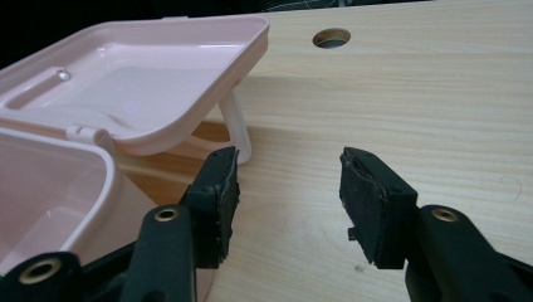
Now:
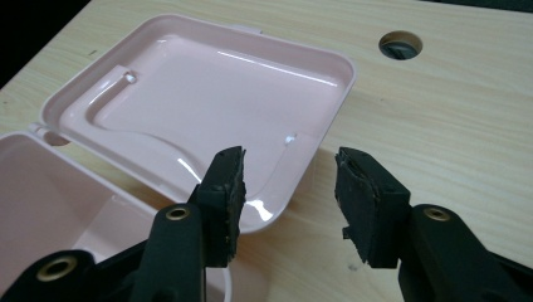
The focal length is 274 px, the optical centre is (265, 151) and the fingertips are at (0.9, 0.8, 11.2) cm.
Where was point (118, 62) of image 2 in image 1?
[53, 64]
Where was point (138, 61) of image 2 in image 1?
[76, 64]
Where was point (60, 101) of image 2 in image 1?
out of view
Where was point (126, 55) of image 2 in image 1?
[62, 59]
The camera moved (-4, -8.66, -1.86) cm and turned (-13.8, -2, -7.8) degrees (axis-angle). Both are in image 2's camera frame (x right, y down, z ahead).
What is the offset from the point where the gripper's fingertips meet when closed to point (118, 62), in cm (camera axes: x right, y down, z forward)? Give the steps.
In image 1: (53, 64)
Lens distortion: small
Corrected for the turn = (53, 64) rotated by (13.8, 2, 7.8) degrees = (62, -44)
Disparity in y = -44 - 62 = -106 px
Pixels from centre = -44 - 151 = -195 px
Depth = (focal length * move down - pixels from centre * move ahead) / disparity = (274 * (-8.66) - (-195) * (-1.86)) / (-106) = (-2372.84 - 362.7) / (-106) = -2735.54 / (-106) = 25.8 cm
Right of the camera ≈ -14.0 cm
Down from the camera ≈ -8.5 cm
From the fingertips = (right, down, depth) - fingertips = (-14.0, -8.5, 25.8) - (0.9, 0.8, 11.2) = (-14.9, -9.3, 14.6) cm
Between the fingers? no
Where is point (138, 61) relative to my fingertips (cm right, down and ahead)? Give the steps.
In image 1: (76, 64)
Lens distortion: small
Corrected for the turn = (76, 64) rotated by (13.8, 2, 7.8) degrees = (86, -41)
Disparity in y = -41 - 61 = -102 px
Pixels from centre = -41 - 151 = -192 px
Depth = (focal length * move down - pixels from centre * move ahead) / disparity = (274 * (-8.66) - (-192) * (-1.86)) / (-102) = (-2372.84 - 357.12) / (-102) = -2729.96 / (-102) = 26.8 cm
Right of the camera = (x - centre x) * depth / focal length = (138 - 265) * 26.8 / 274 = -12.4 cm
Down from the camera = (y - centre y) * depth / focal length = (61 - 151) * 26.8 / 274 = -8.8 cm
From the fingertips = (right, down, depth) - fingertips = (-12.4, -8.8, 26.8) - (0.9, 0.8, 11.2) = (-13.3, -9.6, 15.6) cm
Between the fingers? no
